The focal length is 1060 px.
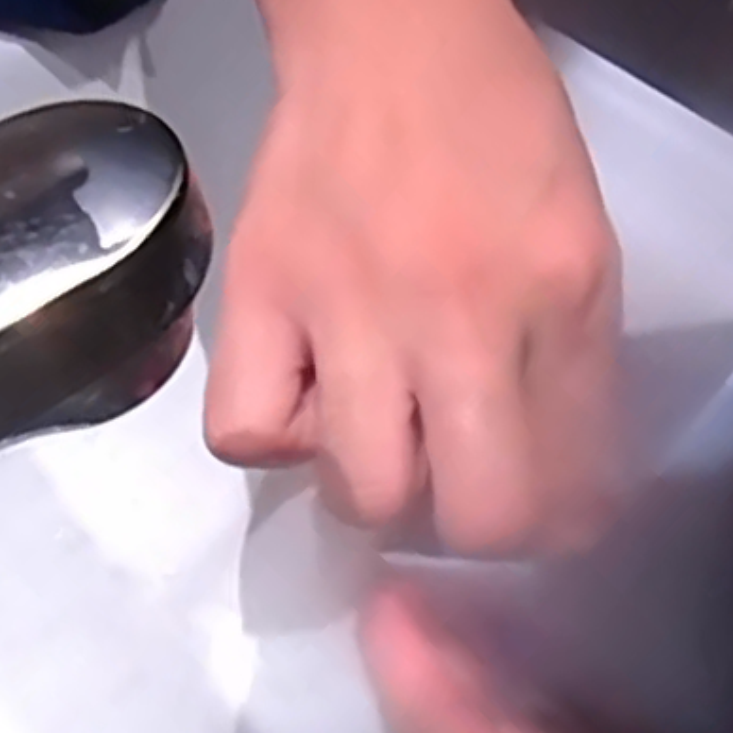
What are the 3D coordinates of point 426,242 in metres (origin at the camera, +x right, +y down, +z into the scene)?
(0.012, -0.024, 0.210)

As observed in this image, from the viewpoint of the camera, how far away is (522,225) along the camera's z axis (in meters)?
0.205

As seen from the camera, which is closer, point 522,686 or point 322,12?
point 522,686

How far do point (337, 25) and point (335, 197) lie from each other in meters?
0.044

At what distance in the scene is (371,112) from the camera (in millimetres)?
229

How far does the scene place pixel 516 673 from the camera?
0.670ft

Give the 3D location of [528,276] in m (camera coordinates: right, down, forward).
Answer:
(0.031, -0.017, 0.203)

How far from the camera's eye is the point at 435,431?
0.659 feet

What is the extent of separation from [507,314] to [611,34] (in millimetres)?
366

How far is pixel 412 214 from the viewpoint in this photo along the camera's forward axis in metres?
0.214

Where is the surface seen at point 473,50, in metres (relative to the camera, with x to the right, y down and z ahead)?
(0.023, -0.068, 0.230)

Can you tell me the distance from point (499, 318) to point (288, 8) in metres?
0.096

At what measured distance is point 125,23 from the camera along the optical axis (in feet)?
1.499

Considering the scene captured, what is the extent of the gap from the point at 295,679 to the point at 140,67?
0.271 meters

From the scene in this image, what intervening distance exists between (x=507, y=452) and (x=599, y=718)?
2.08 inches

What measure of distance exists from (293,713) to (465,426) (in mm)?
210

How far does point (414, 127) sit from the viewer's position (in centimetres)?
22.4

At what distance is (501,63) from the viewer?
0.227 metres

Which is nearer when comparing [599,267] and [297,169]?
[599,267]

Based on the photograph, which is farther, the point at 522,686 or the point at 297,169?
the point at 297,169

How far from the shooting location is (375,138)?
8.92 inches
